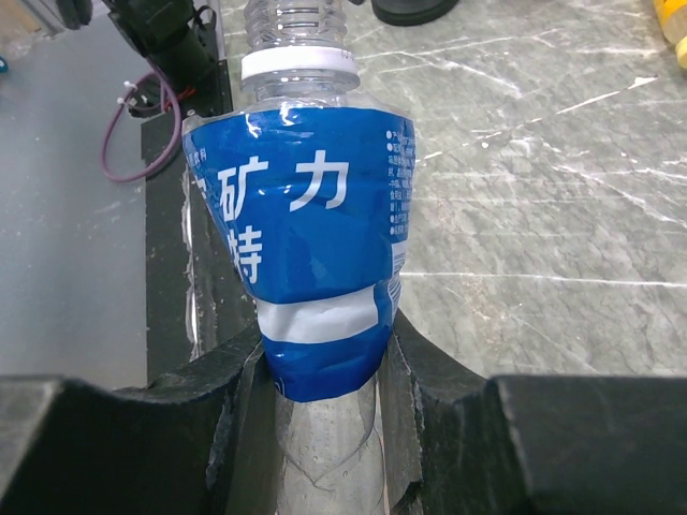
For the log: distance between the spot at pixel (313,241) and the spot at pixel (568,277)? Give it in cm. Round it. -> It's about 32 cm.
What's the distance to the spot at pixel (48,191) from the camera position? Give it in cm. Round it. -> The depth is 54 cm.
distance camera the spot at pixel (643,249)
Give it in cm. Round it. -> Looks like 34 cm.
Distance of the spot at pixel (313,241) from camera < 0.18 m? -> Yes.
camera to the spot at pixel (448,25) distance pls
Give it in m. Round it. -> 0.50 m, roughly.
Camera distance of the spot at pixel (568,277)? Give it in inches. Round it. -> Estimated at 14 in.
